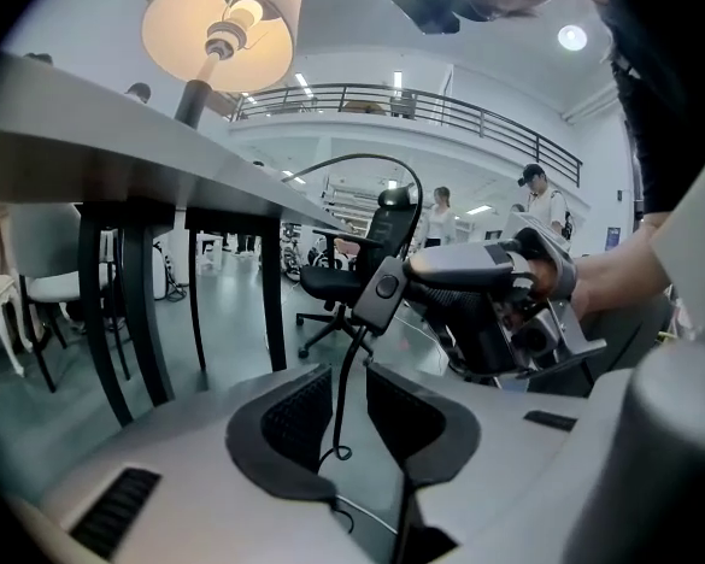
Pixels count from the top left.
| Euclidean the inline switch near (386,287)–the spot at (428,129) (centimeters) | 338 |
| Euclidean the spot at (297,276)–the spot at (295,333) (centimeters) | 125 |
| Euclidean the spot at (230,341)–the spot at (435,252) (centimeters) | 121 |
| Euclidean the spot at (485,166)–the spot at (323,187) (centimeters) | 272 |
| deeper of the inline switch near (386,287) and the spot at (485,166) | spot at (485,166) |
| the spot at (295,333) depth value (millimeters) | 1234 |
